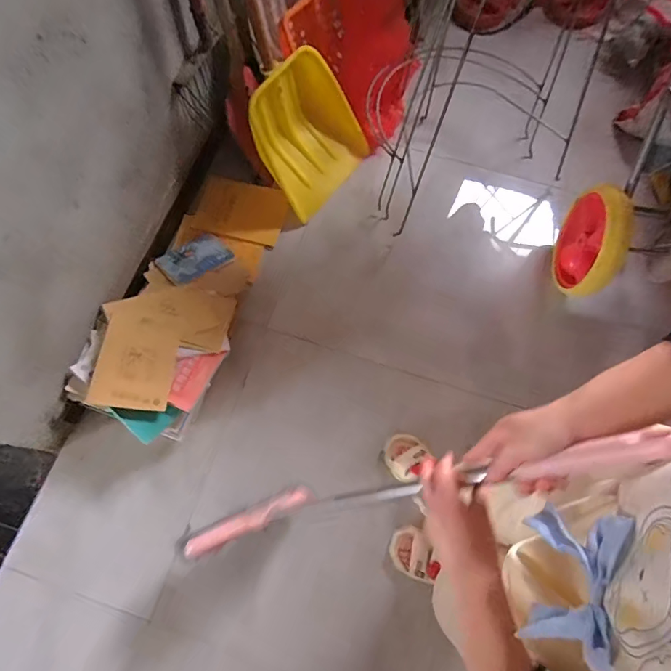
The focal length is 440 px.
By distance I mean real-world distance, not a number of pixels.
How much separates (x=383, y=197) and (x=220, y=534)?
1062 mm

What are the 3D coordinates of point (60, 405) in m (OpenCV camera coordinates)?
(-0.689, 0.176, 1.103)

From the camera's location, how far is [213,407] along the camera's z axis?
4.035 feet

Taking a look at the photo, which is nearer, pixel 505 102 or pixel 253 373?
pixel 253 373

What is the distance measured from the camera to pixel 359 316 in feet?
4.434

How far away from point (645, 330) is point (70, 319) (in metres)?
1.625

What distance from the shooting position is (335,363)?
127.9cm

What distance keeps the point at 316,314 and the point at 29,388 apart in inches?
29.14

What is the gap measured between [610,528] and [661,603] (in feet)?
0.220

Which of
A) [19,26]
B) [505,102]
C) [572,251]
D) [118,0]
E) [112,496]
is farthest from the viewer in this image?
[505,102]

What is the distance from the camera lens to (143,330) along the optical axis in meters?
1.133

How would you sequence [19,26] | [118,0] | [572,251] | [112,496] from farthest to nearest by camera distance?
[572,251]
[112,496]
[118,0]
[19,26]

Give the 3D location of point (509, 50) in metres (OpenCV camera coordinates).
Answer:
(0.591, -0.969, 1.495)

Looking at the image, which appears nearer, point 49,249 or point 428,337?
point 49,249

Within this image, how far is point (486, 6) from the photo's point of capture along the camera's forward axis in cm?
166.1

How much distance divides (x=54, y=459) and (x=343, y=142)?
130.7cm

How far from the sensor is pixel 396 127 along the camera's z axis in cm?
148.1

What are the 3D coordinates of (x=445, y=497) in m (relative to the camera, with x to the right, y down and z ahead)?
(0.113, 0.165, 0.450)

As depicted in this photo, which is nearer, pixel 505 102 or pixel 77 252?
pixel 77 252

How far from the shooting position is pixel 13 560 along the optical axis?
3.415 ft

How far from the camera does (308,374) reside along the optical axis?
128.7 centimetres

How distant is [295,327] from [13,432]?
28.22 inches

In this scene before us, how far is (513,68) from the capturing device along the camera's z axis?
142.0 centimetres
